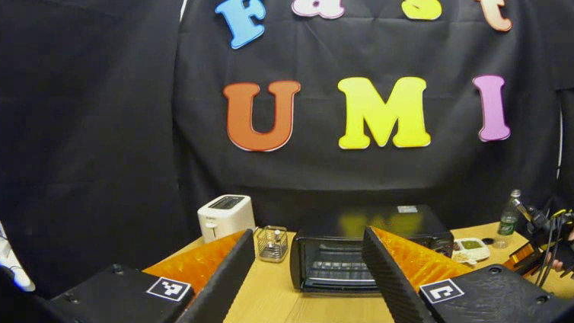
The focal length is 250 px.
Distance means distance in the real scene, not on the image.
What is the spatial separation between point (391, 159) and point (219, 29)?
94.3cm

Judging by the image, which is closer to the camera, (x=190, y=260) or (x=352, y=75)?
(x=190, y=260)

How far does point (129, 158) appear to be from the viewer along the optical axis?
74.6 cm

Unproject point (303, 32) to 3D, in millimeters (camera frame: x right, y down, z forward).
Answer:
(52, -560, 813)

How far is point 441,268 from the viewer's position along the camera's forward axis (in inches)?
3.45

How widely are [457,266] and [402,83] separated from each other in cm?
81.1

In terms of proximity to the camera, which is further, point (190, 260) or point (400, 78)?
point (400, 78)

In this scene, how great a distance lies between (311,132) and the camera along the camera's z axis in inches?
32.76

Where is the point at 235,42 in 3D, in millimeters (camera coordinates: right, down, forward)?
(-230, -552, 888)

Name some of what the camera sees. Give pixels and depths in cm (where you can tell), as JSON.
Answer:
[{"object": "white toaster", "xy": [226, 215], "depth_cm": 64.7}, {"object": "black electric oven", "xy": [399, 227], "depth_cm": 45.0}, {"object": "small wire basket", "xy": [271, 243]}]

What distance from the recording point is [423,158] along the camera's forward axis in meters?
0.74

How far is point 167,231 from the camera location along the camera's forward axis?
890 mm

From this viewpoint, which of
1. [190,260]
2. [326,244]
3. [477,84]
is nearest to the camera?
[190,260]

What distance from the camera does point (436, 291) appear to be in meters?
0.07

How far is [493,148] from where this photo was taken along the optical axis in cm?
65.7

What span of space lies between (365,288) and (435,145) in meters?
0.58

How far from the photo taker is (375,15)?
734mm

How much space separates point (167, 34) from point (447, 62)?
1.14 meters
